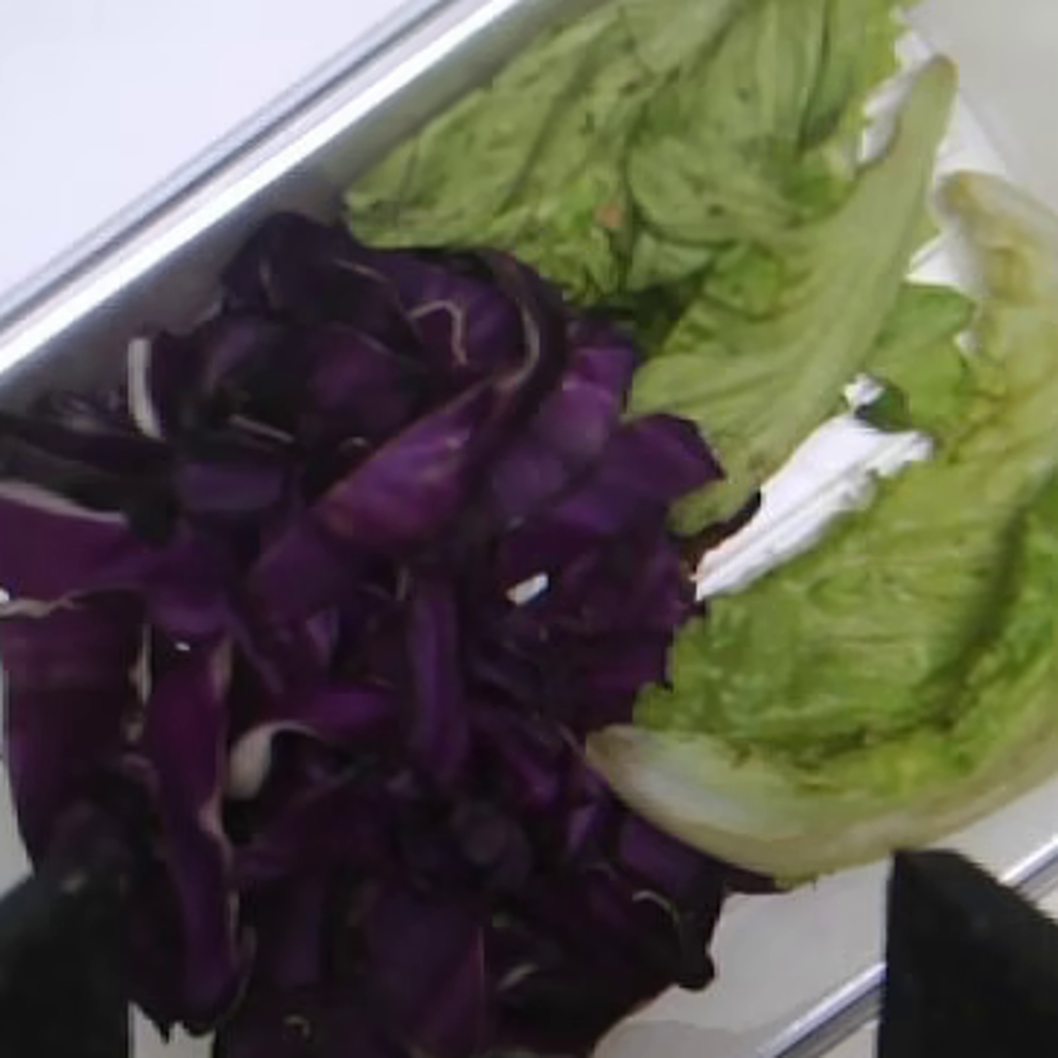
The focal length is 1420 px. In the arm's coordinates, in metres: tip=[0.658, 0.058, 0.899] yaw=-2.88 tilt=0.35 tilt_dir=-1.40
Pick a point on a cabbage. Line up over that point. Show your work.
Cabbage: pixel (345, 695)
Spot straight below the gripper: (479, 811)
Error right in the picture ≈ -0.018 m
Error up in the picture ≈ 0.016 m
Picture right, in the arm's axes = (cos(yaw), sin(yaw)) = (cos(-2.88), sin(-2.88)) = (-0.966, -0.259)
Picture up, in the arm's axes = (-sin(yaw), cos(yaw)) = (0.259, -0.966)
Move = error right × picture right + error up × picture up = -0.018 × (-0.966, -0.259) + 0.016 × (0.259, -0.966) = (0.022, -0.011) m
Target = tip + move = (0.658, 0.058) + (0.022, -0.011) = (0.680, 0.047) m
Distance to move = √(0.022² + (-0.011)²) = 0.025 m
Lined up before moving (within 0.02 m)? 0.025 ≥ 0.02, so no
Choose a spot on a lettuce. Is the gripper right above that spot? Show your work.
Lettuce: pixel (872, 578)
Spot straight below the gripper: (479, 811)
Error right in the picture ≈ 0.059 m
Error up in the picture ≈ 0.033 m
Picture right, in the arm's axes = (cos(yaw), sin(yaw)) = (cos(-2.88), sin(-2.88)) = (-0.966, -0.259)
Picture up, in the arm's axes = (-sin(yaw), cos(yaw)) = (0.259, -0.966)
Move = error right × picture right + error up × picture up = 0.059 × (-0.966, -0.259) + 0.033 × (0.259, -0.966) = (-0.048, -0.047) m
Target = tip + move = (0.658, 0.058) + (-0.048, -0.047) = (0.610, 0.011) m
Distance to move = √((-0.048)² + (-0.047)²) = 0.067 m
Lined up (within 0.02 m)? 0.067 ≥ 0.02, so no
